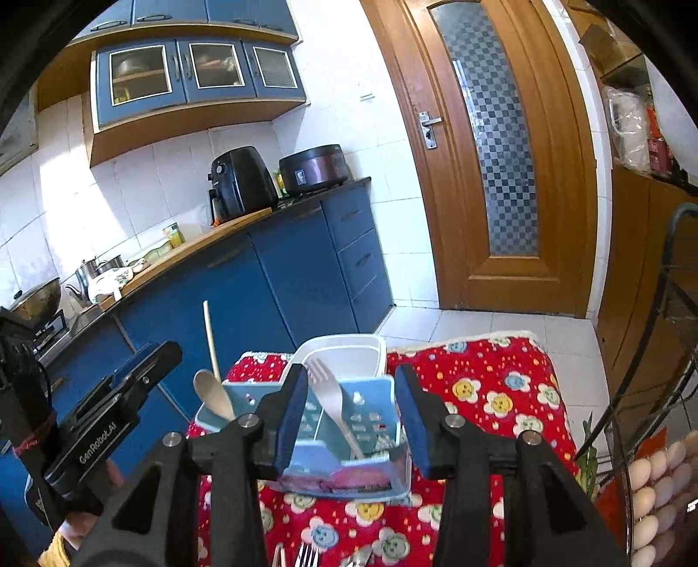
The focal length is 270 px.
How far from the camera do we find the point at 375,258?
1415 millimetres

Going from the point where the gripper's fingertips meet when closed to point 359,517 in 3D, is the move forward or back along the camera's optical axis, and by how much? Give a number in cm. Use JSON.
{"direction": "forward", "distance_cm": 7.6}

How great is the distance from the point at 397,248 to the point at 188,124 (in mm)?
1239

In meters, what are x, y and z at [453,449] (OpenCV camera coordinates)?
(0.031, 0.044, 0.068)

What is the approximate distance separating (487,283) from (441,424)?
134.0 cm

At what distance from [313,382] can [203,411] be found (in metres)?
0.126

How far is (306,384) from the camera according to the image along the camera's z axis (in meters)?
0.110

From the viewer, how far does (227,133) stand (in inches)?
43.03

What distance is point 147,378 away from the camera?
0.437 feet

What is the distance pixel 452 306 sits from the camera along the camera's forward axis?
1.420 m

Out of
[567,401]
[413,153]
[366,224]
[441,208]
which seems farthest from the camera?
[366,224]

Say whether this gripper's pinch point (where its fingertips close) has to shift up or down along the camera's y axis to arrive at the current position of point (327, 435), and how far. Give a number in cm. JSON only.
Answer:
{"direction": "down", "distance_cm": 8.0}

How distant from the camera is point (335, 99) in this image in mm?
1091

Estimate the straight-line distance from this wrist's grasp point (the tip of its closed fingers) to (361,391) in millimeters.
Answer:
103

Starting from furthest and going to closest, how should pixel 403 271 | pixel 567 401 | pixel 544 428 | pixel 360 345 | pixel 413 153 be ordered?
pixel 403 271
pixel 413 153
pixel 567 401
pixel 360 345
pixel 544 428

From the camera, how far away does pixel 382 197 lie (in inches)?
51.38

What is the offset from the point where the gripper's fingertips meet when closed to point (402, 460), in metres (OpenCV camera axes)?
(0.044, 0.102, 0.073)

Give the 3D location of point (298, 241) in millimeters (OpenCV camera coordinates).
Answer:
(-187, -222, 938)

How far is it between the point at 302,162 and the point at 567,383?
147.2cm

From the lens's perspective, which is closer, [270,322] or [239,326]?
[239,326]

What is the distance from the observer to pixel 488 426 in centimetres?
26.5

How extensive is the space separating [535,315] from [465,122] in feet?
3.322

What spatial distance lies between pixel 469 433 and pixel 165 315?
27.34 inches

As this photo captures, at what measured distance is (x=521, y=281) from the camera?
1.127 meters

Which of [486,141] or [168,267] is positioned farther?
[486,141]

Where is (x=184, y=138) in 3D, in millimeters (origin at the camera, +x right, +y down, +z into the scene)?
(-782, -780, 908)
